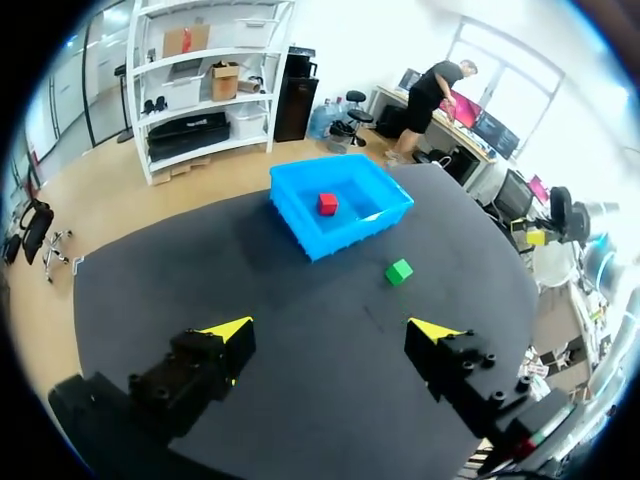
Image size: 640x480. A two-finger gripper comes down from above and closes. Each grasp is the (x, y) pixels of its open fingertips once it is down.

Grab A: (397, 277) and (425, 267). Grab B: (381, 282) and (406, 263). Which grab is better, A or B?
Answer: B

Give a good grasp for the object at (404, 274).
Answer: [[385, 257], [404, 296]]

